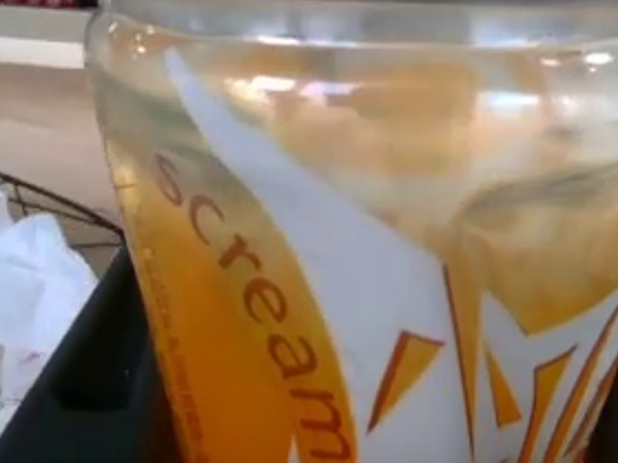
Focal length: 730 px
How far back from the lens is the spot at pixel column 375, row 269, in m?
0.067
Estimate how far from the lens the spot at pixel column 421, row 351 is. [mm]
70
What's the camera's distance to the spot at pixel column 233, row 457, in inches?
3.2
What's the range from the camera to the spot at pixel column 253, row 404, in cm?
7.6
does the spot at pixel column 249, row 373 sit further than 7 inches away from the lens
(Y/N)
N.
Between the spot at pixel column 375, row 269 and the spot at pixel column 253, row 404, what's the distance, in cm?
2.1
